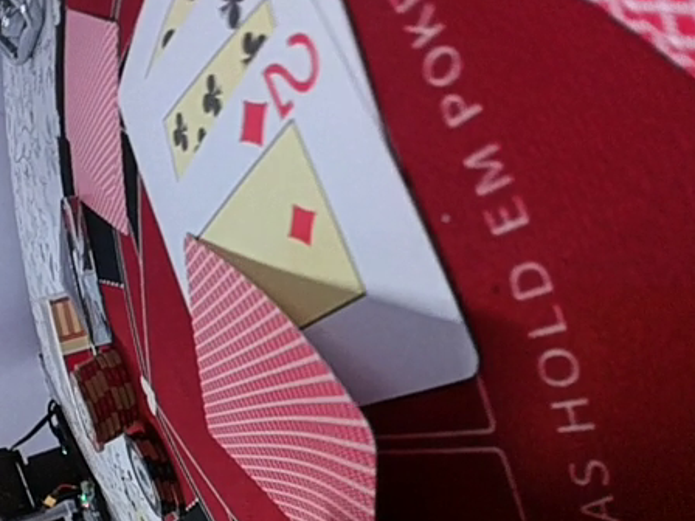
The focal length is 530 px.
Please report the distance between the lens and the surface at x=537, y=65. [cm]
The camera is 5.1 centimeters from the surface at x=537, y=65.

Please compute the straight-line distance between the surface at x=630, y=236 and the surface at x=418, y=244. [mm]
My estimate is 30 millimeters.

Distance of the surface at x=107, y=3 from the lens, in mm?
154 millimeters or so.

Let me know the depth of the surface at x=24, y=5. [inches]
Close to 9.8 inches.

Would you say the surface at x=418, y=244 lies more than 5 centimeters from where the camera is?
yes

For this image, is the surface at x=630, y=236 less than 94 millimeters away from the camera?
yes

